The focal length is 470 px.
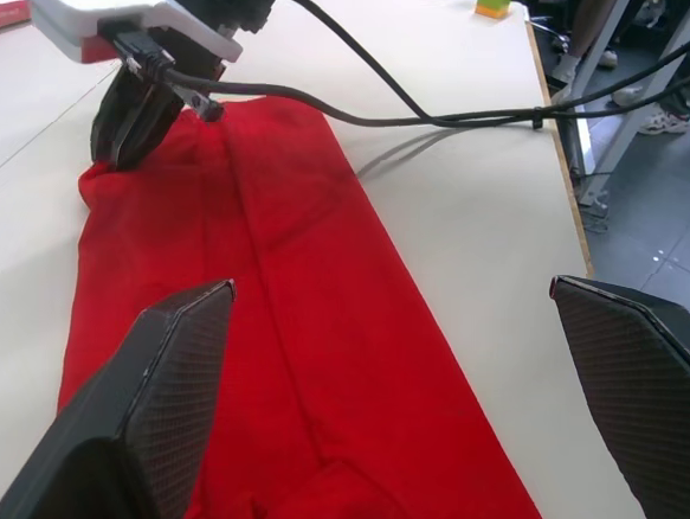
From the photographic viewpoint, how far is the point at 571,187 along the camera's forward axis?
0.32 m

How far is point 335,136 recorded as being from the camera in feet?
1.13

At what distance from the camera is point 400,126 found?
363 millimetres

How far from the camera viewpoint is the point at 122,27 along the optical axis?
8.08 inches

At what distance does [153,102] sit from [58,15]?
2.94 inches

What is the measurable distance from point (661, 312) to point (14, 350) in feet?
0.83

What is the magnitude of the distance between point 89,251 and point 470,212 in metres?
0.23

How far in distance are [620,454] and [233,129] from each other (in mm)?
316

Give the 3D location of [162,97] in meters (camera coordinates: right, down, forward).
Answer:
(-0.105, -0.093, 0.264)

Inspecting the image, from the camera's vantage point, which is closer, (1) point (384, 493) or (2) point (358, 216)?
(1) point (384, 493)

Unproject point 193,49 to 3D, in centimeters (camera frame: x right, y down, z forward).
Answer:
(-8.2, -11.4, 25.0)

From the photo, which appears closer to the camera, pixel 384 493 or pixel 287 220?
pixel 384 493

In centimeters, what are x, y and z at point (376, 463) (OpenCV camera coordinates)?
(1.2, 7.9, 18.1)

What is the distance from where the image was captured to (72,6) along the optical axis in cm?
18.9

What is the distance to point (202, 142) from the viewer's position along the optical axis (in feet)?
1.07

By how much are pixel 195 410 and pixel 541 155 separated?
335mm

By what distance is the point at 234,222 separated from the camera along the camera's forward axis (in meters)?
0.28

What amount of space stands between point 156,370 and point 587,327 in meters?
0.08

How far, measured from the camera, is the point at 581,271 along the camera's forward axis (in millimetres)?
263

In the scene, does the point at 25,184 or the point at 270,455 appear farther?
the point at 25,184

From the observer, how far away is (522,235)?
28.3 cm
